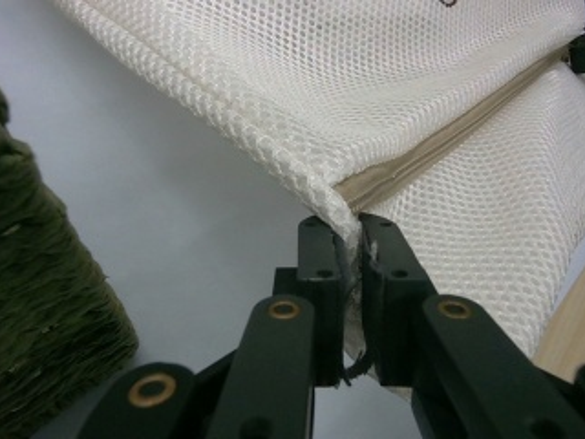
Looking at the spot at pixel (31, 145) and the spot at pixel (481, 335), the one further back is the spot at pixel (31, 145).
Measured from the camera, the spot at pixel (44, 321) is 91 millimetres away.
The spot at pixel (72, 246) sits 76 millimetres from the camera.
Of the spot at pixel (139, 163) and the spot at pixel (141, 273), the shallower in depth is the spot at pixel (141, 273).
The camera sees the spot at pixel (324, 260) at a depth of 80 millimetres.
